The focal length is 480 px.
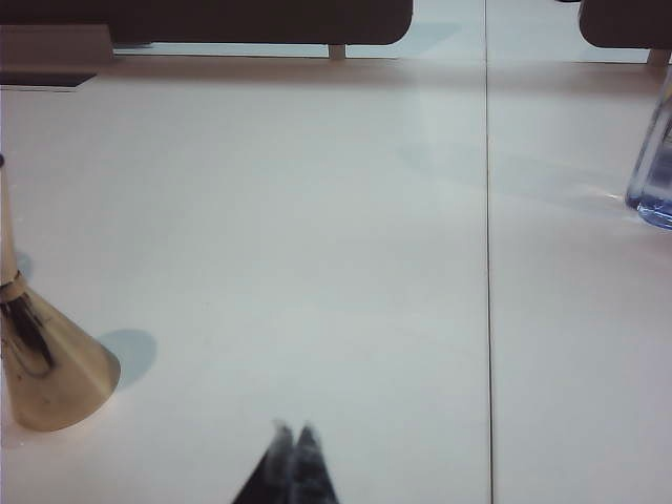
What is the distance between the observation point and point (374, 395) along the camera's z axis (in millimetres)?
238

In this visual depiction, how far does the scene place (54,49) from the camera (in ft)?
2.327

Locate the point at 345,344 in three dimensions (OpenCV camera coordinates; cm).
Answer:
(0.2, 5.2, 26.4)

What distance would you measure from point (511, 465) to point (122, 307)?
0.235 m

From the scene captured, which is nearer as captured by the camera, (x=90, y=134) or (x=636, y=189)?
(x=636, y=189)

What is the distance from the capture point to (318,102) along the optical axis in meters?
0.548

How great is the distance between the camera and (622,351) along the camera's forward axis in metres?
0.251

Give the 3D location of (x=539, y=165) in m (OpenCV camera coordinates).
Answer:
(0.168, -0.073, 0.408)

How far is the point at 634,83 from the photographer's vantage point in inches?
21.30

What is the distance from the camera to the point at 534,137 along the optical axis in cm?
45.0

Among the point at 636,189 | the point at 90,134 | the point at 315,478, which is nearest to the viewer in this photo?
the point at 315,478

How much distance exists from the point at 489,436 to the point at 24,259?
327 millimetres

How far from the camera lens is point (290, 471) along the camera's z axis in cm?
9.1

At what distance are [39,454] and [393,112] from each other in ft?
1.405

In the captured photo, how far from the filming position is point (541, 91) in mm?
536

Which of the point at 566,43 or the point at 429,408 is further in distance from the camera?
the point at 566,43

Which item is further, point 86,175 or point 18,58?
point 18,58

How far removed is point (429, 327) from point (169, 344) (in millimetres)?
148

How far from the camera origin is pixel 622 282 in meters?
0.291

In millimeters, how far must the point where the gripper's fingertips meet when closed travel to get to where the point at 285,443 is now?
136

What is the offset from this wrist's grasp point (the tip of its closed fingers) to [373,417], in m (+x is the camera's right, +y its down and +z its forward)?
(0.024, 0.043, 0.133)

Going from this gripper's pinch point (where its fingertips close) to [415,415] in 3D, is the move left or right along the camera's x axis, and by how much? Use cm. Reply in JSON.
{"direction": "right", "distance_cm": 4.4}

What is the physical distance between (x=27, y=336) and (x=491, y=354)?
22.5cm

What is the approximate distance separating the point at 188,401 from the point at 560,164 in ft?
1.133

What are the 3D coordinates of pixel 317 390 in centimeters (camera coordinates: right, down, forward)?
(-1.2, 7.1, 24.2)

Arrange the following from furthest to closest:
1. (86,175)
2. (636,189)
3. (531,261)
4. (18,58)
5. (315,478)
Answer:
1. (18,58)
2. (86,175)
3. (636,189)
4. (531,261)
5. (315,478)

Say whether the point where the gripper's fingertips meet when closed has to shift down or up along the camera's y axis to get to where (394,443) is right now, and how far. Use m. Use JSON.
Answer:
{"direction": "down", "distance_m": 0.050}
